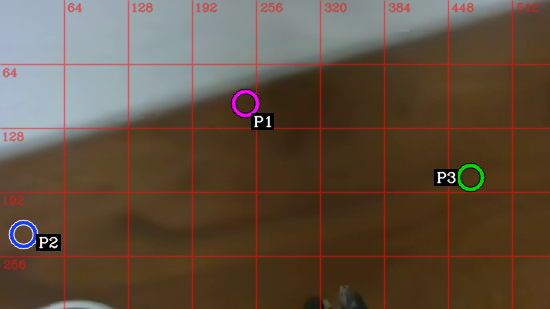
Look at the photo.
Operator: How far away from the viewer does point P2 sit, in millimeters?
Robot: 277 mm
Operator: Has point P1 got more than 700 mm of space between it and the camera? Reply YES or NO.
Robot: NO
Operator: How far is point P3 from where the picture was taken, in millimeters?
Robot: 291 mm
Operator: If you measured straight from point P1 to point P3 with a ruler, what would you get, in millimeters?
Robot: 169 mm
